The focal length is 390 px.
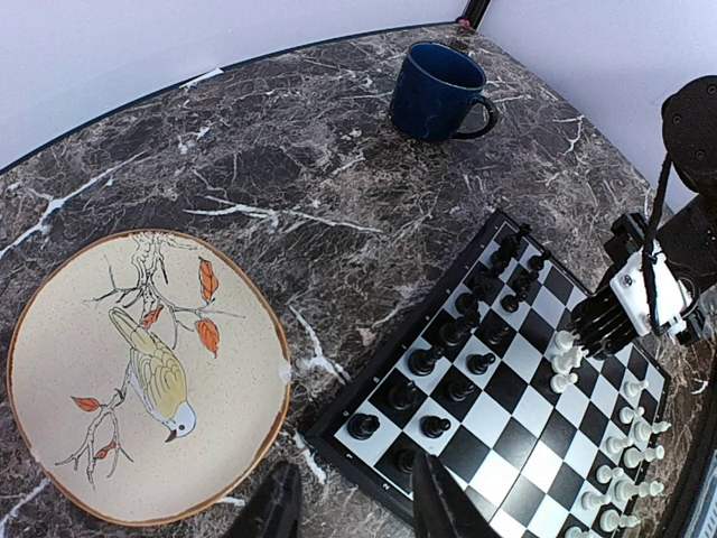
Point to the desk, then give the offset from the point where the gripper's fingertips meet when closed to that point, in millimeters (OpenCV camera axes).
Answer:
[280,168], offset (-66, -149, 254)

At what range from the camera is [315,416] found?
0.25 meters

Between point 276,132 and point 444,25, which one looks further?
point 444,25

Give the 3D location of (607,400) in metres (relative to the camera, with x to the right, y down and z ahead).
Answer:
(0.236, 0.118, 0.282)

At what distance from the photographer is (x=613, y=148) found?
53.8cm

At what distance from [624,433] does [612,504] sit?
0.224 ft

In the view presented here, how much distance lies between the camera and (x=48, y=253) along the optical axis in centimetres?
25.5

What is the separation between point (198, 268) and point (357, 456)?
17.0 centimetres

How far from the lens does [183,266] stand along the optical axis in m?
0.26

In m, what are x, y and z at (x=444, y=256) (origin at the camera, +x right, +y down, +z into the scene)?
(0.086, -0.013, 0.338)

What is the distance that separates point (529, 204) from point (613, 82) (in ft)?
1.32

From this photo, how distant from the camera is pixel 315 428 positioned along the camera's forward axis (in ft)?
0.76

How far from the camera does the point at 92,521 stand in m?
0.18

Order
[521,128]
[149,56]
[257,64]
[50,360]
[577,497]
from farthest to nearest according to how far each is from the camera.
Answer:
[521,128] > [257,64] > [149,56] > [577,497] > [50,360]

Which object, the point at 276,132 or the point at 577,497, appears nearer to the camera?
the point at 577,497

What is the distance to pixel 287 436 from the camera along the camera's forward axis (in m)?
0.24

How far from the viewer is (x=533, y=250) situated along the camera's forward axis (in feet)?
1.13

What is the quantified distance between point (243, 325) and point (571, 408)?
270 mm
